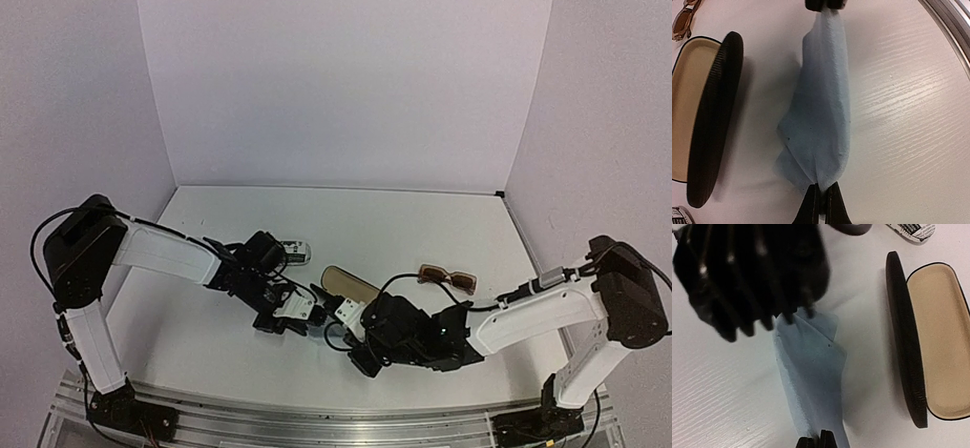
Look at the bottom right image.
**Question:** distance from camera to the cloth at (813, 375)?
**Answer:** 16.3 centimetres.

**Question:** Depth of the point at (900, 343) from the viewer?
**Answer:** The depth is 14.9 centimetres.

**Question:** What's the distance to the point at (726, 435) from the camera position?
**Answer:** Maybe 14.1 centimetres.

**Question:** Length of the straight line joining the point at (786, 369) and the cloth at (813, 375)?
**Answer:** Roughly 2.3 centimetres in a straight line.

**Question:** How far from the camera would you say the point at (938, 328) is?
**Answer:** It's 18.2 centimetres away.

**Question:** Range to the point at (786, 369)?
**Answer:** Close to 16.7 centimetres.

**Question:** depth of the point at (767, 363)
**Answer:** 16.8 centimetres from the camera.

